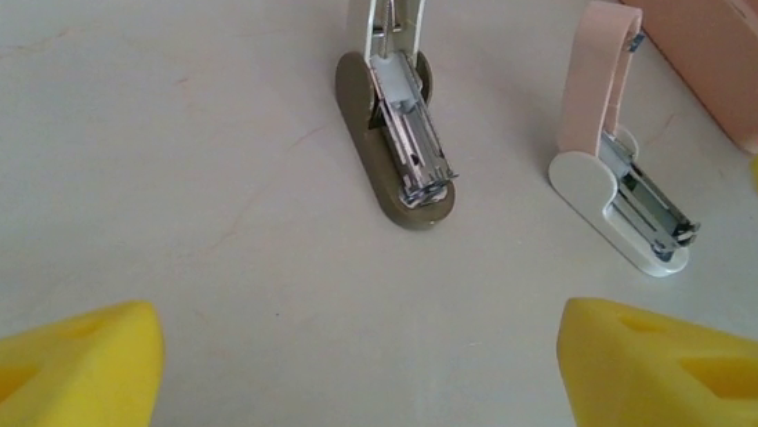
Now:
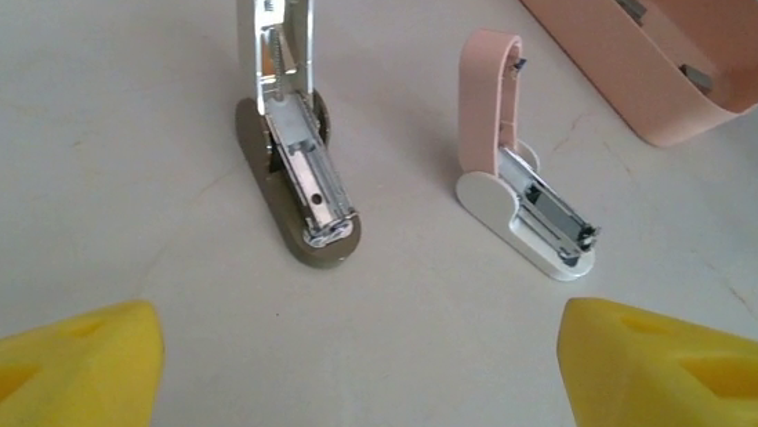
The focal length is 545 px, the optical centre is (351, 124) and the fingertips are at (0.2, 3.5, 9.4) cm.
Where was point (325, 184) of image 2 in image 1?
[421, 146]
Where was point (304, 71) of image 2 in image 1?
[411, 29]
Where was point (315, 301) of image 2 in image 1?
[405, 262]
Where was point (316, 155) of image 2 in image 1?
[415, 116]
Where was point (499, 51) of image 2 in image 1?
[620, 24]
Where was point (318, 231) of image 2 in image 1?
[414, 191]
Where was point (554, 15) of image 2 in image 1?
[652, 10]
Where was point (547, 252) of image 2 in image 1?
[640, 243]
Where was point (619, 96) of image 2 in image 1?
[715, 97]
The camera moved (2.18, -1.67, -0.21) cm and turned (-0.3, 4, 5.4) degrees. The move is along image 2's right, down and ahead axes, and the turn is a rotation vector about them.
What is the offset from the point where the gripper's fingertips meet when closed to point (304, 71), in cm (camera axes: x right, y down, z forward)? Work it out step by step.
In image 1: (411, 29)
Lens distortion: small
Without the rotation = (411, 29) rotated by (0.3, -4, -5.4) degrees = (364, 23)
Parallax in x = 364 - 304 = 60 px
Pixels from centre = 364 - 351 = 13 px
Depth = (focal length * move right - pixels from centre * move ahead) / parallax = (545 * 2.18 - 13 * (-0.21)) / 60 = (1188.1 - (-2.73)) / 60 = 1190.83 / 60 = 19.8 cm
Right of the camera = (x - centre x) * depth / focal length = (304 - 351) * 19.8 / 545 = -1.7 cm
Down from the camera = (y - centre y) * depth / focal length = (71 - 124) * 19.8 / 545 = -1.9 cm
Offset = (right, down, depth) - fingertips = (-1.7, -1.9, 19.8) - (0.2, 3.5, 9.4) = (-1.9, -5.4, 10.4) cm
Between the fingers? no
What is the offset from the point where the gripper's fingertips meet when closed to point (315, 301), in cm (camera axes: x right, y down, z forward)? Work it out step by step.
In image 1: (405, 262)
Lens distortion: small
Without the rotation = (405, 262) rotated by (0.3, -4, -5.4) degrees = (379, 254)
Parallax in x = 379 - 315 = 64 px
Pixels from centre = 379 - 351 = 28 px
Depth = (focal length * move right - pixels from centre * move ahead) / parallax = (545 * 2.18 - 28 * (-0.21)) / 64 = (1188.1 - (-5.88)) / 64 = 1193.98 / 64 = 18.7 cm
Right of the camera = (x - centre x) * depth / focal length = (315 - 351) * 18.7 / 545 = -1.2 cm
Down from the camera = (y - centre y) * depth / focal length = (301 - 124) * 18.7 / 545 = 6.1 cm
Offset = (right, down, depth) - fingertips = (-1.2, 6.1, 18.7) - (0.2, 3.5, 9.4) = (-1.4, 2.6, 9.3) cm
Between the fingers? no
